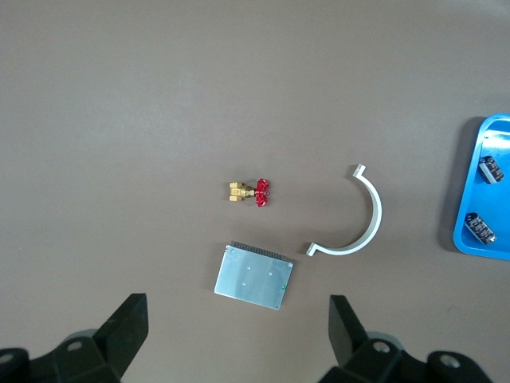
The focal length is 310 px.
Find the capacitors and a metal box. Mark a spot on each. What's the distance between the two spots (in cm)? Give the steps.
Capacitors: at (480, 226), depth ≈ 57.5 cm
Metal box: at (254, 274), depth ≈ 58.3 cm
Gap in the image plane ≈ 43.3 cm
Depth gap = 58.3 − 57.5 = 0.8 cm
Total distance = √(gap in the image plane² + depth gap²) = √(43.3² + 0.8²) = 43.3 cm
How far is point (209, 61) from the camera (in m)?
0.572
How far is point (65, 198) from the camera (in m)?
0.607
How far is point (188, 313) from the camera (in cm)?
63.4
